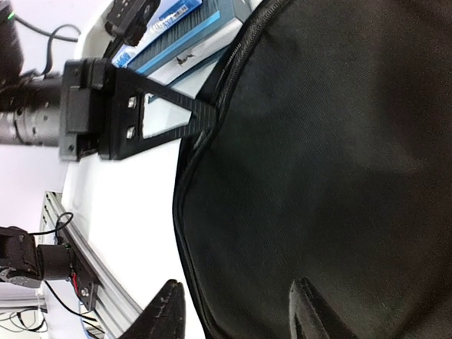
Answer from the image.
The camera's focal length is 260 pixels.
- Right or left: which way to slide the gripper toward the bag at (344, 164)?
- Right
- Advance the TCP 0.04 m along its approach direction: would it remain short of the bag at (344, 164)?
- Yes
